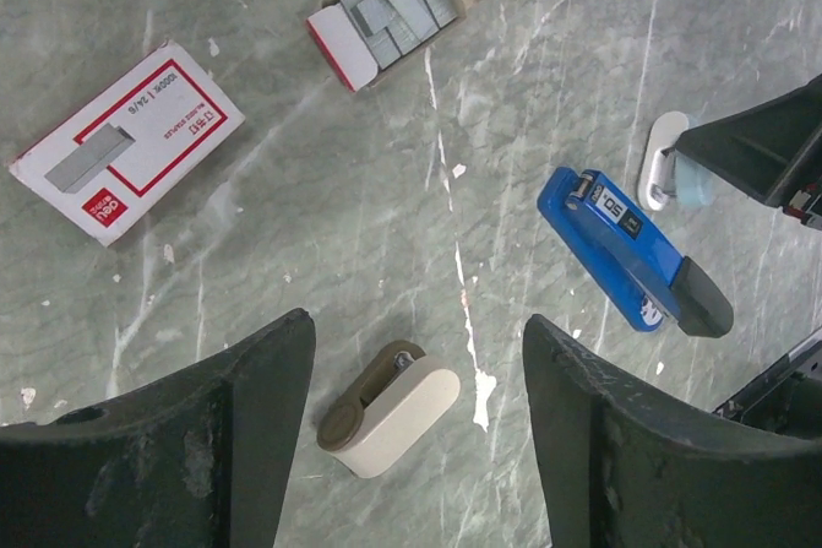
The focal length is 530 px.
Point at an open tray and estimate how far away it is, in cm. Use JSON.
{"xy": [343, 45], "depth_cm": 21.9}
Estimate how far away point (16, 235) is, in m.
0.178
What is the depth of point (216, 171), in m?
0.212
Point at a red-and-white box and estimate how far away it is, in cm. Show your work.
Pixel: (129, 144)
Endpoints: (56, 208), (203, 71)
Size in the image = √((203 - 56)² + (208 - 71)²) = 201 px
Real size ≈ 6.8 cm
Distance = focal length × real size / size in the image = 530 × 6.8 / 201 = 17.9 cm
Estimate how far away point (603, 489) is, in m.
0.078
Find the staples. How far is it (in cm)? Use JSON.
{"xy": [404, 3], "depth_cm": 24.0}
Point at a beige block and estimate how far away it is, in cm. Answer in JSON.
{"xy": [392, 407], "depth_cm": 23.1}
